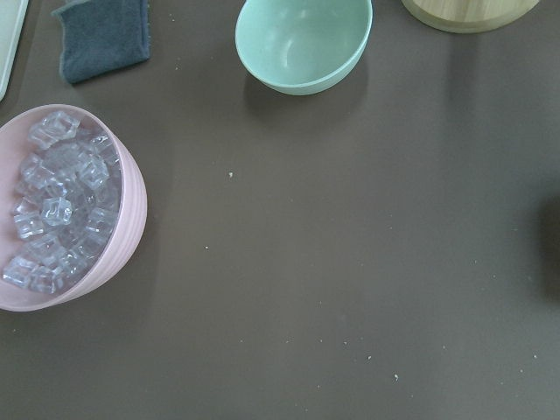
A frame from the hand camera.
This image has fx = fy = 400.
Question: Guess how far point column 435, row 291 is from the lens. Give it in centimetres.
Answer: 36.1 centimetres or so.

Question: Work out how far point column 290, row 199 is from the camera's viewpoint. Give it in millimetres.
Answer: I'd estimate 415 millimetres.

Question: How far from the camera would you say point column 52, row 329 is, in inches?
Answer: Its depth is about 18.0 inches.

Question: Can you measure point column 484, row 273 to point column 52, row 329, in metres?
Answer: Straight line: 0.457 metres.

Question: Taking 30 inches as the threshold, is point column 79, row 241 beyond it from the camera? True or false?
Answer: False.

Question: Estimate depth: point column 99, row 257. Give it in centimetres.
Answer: 38.4 centimetres or so.

